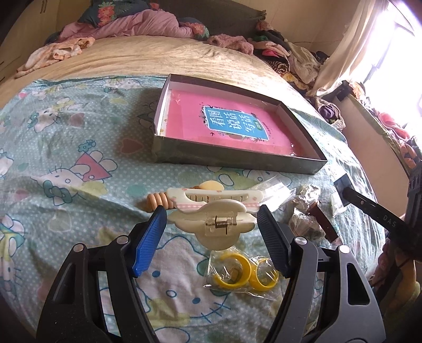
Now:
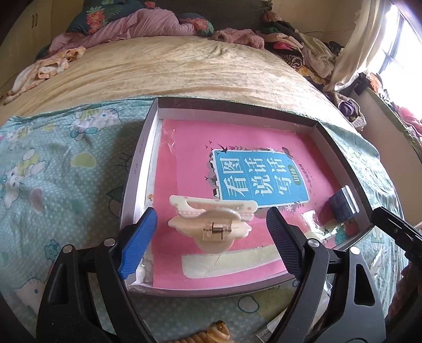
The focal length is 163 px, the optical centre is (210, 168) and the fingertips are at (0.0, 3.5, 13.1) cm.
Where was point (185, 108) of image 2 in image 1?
[187, 83]
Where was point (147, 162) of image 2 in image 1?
[163, 106]
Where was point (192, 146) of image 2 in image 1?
[191, 102]
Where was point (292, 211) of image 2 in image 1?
[254, 141]
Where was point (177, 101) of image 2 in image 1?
[183, 78]
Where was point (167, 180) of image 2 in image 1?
[176, 114]
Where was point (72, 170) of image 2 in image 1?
[111, 104]
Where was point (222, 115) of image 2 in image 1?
[211, 90]
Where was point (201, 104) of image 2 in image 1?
[198, 82]
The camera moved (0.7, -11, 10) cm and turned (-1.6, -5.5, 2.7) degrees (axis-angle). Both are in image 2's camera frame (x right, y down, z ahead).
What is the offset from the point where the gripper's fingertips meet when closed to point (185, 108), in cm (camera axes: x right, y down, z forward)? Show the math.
Match in image 1: (187, 83)
Lens distortion: too large to triangulate
Depth ≈ 22.5 cm
Right of the camera ≈ -3.6 cm
Down from the camera ≈ -8.8 cm
From the fingertips = (right, down, depth) - fingertips = (-3.6, -8.8, 22.5) - (0.0, 3.5, 13.1) = (-3.6, -12.3, 9.4) cm
Would closing now pinch that exact spot? no
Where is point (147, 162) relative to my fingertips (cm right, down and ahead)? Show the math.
Match in image 1: (163, 106)
Lens distortion: too large to triangulate
Depth ≈ 16.6 cm
Right of the camera ≈ -6.8 cm
Down from the camera ≈ -0.6 cm
From the fingertips = (right, down, depth) - fingertips = (-6.8, -0.6, 16.6) - (0.0, 3.5, 13.1) = (-6.8, -4.1, 3.5) cm
Would closing now pinch that exact spot? no
